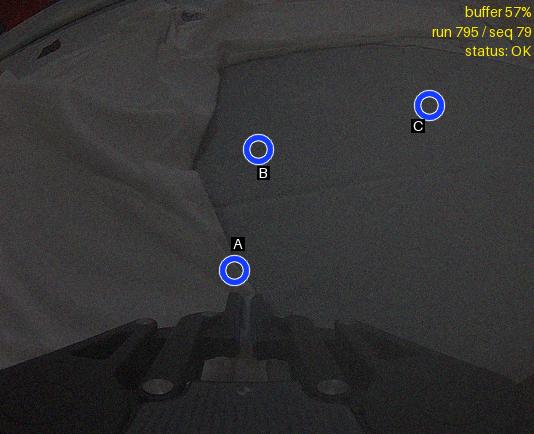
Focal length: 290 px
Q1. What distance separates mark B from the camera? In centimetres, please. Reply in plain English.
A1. The distance from the camera to mark B is 22.3cm.

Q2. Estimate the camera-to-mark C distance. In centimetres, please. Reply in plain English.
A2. In this image, the depth of mark C is roughly 25.0cm.

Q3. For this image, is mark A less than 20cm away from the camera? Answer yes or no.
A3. yes

